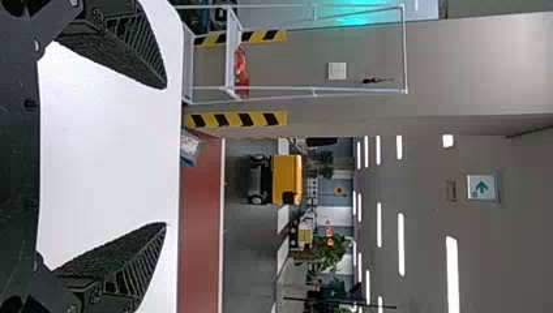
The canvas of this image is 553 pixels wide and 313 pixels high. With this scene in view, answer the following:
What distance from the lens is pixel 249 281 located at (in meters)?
4.130

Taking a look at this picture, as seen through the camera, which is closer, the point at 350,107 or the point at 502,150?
the point at 350,107

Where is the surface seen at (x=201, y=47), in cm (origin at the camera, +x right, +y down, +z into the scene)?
(-58.4, -83.8, 218.9)

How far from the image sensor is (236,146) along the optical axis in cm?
358.0

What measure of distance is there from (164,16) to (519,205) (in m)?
2.975

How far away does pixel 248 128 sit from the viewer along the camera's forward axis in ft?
7.596

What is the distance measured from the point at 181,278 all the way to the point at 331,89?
5.915 feet

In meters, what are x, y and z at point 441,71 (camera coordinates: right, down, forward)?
(1.100, -0.563, 1.871)

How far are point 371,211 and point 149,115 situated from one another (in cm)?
998.2

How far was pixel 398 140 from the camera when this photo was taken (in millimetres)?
6171

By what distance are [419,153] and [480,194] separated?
235.0 cm

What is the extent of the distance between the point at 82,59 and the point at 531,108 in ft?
7.634

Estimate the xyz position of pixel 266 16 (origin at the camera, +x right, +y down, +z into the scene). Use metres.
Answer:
(-0.075, -1.048, 2.120)

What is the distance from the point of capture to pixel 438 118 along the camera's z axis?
191.1 centimetres

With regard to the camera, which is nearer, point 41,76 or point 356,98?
point 41,76

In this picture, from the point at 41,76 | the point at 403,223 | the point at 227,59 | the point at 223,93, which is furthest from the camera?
the point at 403,223

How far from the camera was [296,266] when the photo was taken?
29.101 feet

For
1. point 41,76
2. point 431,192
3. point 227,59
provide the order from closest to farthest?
point 41,76, point 227,59, point 431,192

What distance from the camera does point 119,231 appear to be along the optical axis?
1.252 ft

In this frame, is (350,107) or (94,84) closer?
(94,84)

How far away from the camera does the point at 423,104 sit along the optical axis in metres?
1.870

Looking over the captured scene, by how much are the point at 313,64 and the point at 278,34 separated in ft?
1.184

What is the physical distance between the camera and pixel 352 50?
2.005m
